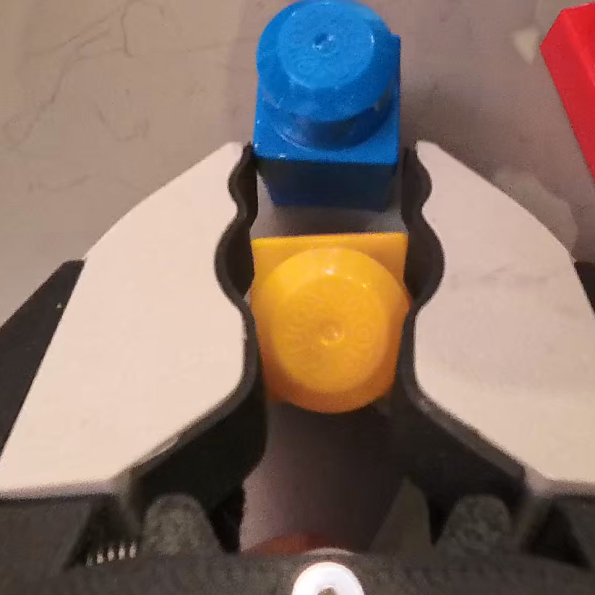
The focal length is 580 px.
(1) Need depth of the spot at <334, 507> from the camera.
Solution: 150 mm
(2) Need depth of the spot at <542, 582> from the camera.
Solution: 54 mm
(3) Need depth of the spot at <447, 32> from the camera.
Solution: 158 mm
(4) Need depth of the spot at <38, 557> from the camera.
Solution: 62 mm
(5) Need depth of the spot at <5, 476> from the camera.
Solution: 69 mm
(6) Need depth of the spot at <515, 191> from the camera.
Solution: 152 mm
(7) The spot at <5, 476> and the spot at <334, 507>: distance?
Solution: 95 mm
